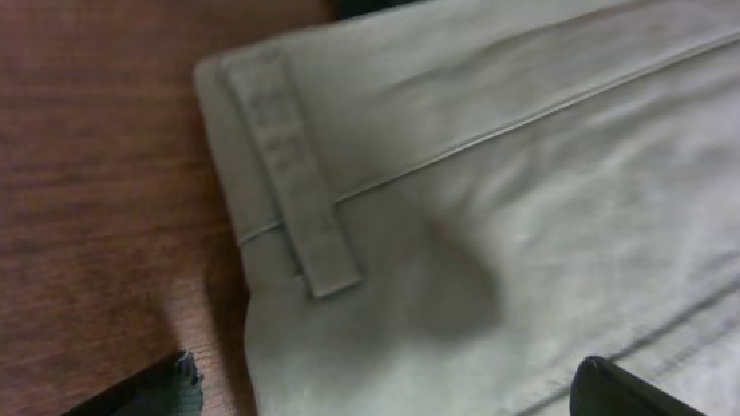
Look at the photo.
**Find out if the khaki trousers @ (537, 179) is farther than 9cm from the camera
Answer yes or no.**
yes

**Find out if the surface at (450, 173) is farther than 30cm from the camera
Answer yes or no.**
no

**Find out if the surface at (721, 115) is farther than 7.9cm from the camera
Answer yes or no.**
yes

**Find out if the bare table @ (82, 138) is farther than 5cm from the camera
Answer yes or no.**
yes

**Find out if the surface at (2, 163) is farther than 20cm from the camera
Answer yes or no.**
no

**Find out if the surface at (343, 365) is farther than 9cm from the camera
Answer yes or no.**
yes

